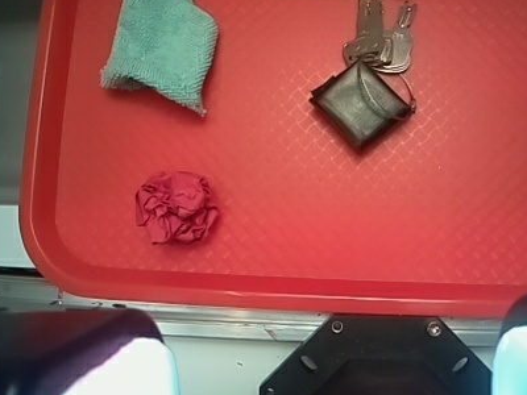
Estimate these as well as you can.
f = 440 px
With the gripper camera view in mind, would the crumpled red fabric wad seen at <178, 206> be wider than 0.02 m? yes
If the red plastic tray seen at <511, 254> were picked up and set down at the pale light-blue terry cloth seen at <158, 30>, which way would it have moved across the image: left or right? left
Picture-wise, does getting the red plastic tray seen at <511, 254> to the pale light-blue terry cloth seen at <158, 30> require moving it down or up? up
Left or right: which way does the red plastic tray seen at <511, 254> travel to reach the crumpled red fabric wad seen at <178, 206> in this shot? left
